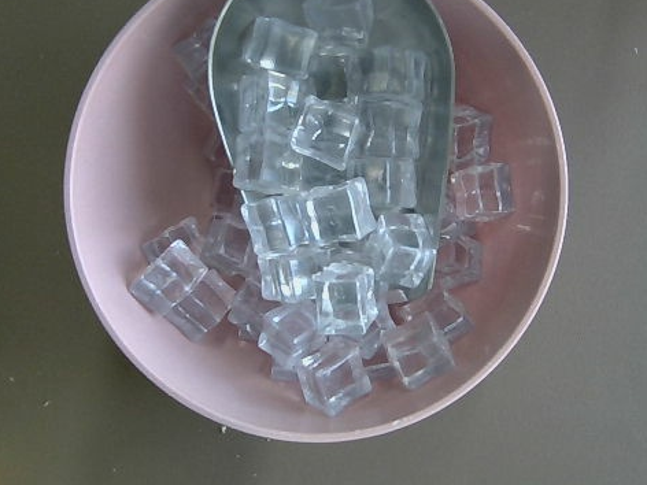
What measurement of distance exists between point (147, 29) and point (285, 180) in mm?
83

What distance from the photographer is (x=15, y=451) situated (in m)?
0.355

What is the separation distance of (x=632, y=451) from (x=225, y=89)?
282 mm

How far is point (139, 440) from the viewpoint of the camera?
352 millimetres

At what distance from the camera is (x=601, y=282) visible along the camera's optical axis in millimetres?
338

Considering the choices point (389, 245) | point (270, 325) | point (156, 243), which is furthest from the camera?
point (156, 243)

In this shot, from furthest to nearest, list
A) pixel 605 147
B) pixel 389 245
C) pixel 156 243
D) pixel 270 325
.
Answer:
pixel 605 147 > pixel 156 243 > pixel 270 325 > pixel 389 245

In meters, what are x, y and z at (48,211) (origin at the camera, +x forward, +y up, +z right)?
(0.355, 0.017, -0.151)

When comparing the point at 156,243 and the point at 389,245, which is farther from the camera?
the point at 156,243

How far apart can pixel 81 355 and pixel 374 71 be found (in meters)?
0.224

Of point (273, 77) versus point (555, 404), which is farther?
point (555, 404)

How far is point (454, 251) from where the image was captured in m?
0.299

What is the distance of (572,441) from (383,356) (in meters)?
0.138

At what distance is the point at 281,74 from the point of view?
0.262 meters

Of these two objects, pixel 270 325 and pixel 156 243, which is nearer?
pixel 270 325

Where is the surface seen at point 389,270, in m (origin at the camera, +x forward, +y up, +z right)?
(0.258, -0.011, 0.027)

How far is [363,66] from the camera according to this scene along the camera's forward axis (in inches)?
10.22

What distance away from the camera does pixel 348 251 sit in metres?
0.262

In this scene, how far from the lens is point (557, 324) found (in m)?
0.340

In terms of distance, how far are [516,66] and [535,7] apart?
0.110 m

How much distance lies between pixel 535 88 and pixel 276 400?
0.557 ft

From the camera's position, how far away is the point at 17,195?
0.356 m

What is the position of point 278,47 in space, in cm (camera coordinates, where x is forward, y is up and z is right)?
(26.0, 8.0, -1.8)
